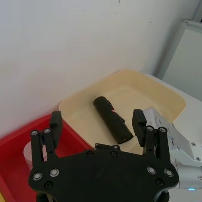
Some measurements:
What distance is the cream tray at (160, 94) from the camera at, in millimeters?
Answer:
579 millimeters
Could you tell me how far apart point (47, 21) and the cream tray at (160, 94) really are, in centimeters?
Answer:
43.2 centimeters
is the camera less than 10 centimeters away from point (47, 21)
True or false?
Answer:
false
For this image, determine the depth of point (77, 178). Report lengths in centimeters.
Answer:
9.7 centimeters
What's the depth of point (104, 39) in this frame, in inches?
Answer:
17.7 inches
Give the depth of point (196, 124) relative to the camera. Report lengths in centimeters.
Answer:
57.3 centimeters
